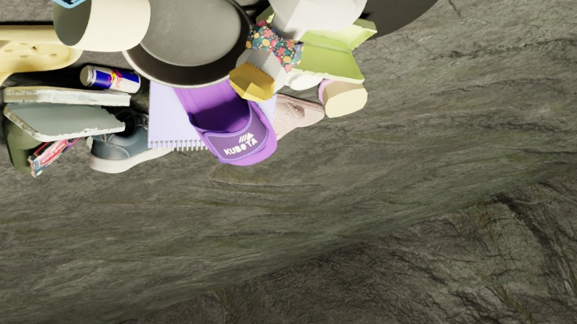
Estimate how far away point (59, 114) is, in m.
1.040
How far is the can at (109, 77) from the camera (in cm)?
111.8
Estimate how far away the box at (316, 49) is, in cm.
106.7
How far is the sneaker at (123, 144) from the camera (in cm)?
125.1
